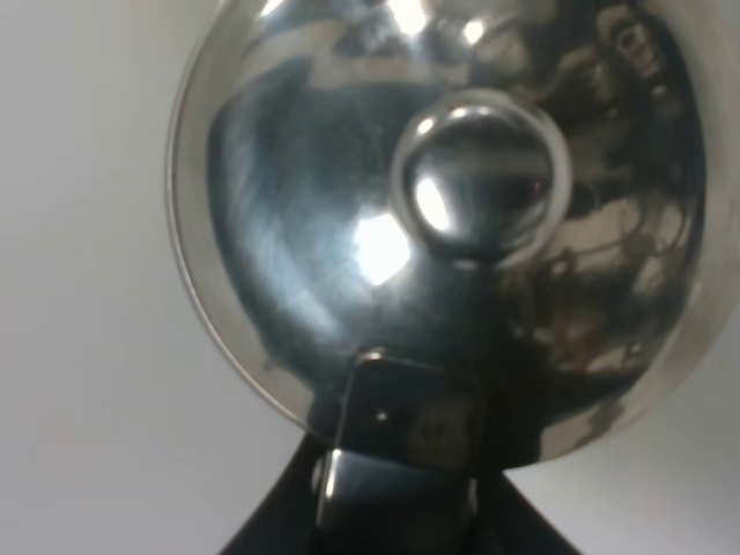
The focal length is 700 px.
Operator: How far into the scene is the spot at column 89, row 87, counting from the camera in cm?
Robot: 25.3 centimeters
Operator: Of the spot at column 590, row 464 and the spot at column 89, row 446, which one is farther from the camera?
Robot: the spot at column 89, row 446
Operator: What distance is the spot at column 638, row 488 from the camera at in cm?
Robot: 20.8 centimeters
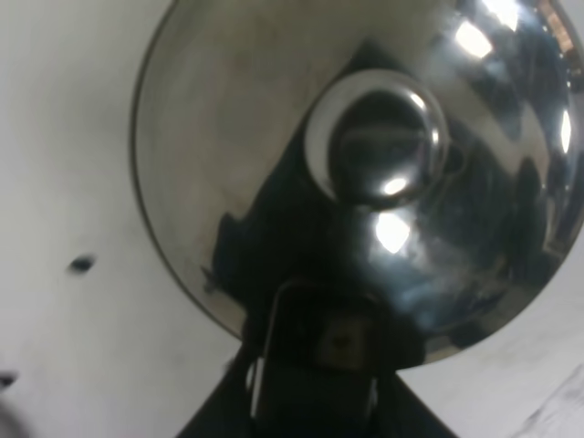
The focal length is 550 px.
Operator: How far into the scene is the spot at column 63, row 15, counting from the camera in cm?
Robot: 22.2 centimeters
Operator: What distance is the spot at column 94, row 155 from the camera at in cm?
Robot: 22.6 centimeters
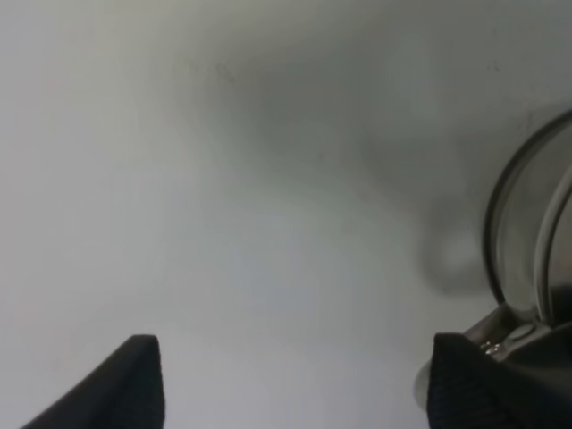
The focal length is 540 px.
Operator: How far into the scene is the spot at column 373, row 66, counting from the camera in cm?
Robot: 20.0 centimeters
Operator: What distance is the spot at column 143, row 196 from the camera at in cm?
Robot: 23.8 centimeters
